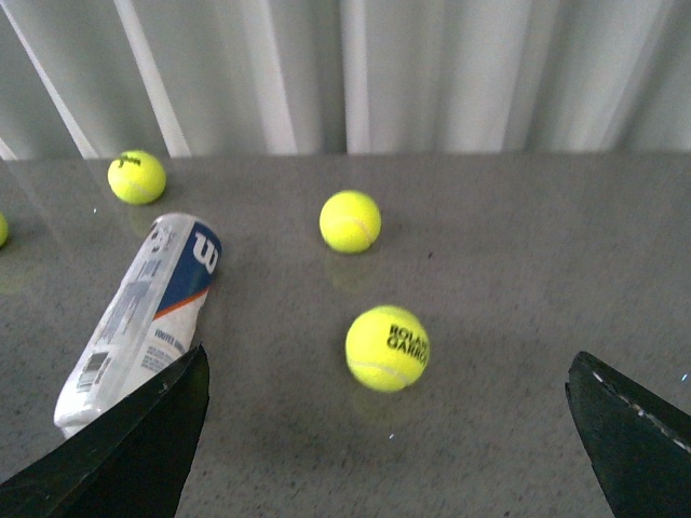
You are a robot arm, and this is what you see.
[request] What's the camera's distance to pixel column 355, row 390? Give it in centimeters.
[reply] Roughly 36.0 cm
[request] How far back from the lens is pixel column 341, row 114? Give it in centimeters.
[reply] Roughly 63.8 cm
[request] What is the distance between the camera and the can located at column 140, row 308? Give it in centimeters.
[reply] Roughly 34.8 cm
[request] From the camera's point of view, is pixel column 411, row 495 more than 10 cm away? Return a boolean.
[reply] True
